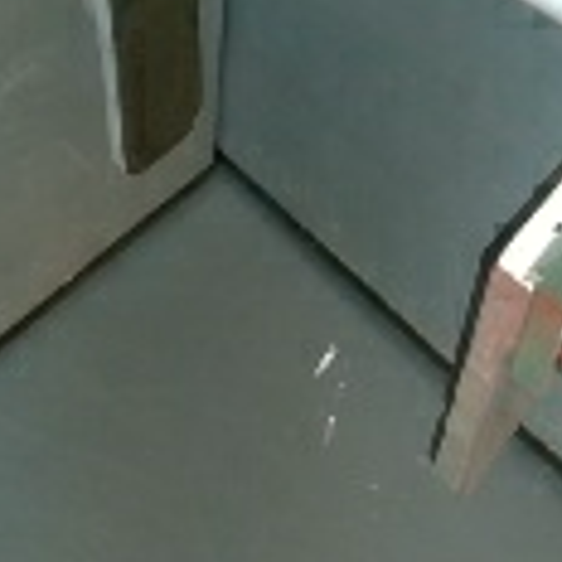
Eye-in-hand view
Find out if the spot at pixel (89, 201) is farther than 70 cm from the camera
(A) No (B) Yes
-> A
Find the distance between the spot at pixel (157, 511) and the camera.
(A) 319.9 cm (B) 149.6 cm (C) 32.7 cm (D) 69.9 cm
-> C
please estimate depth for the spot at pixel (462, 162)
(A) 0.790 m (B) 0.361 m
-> B
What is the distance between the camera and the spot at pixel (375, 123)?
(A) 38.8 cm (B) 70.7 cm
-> A
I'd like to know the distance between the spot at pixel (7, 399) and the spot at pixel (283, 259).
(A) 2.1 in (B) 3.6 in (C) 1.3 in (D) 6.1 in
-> D
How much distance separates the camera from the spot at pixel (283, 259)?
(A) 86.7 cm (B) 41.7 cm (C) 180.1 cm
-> B
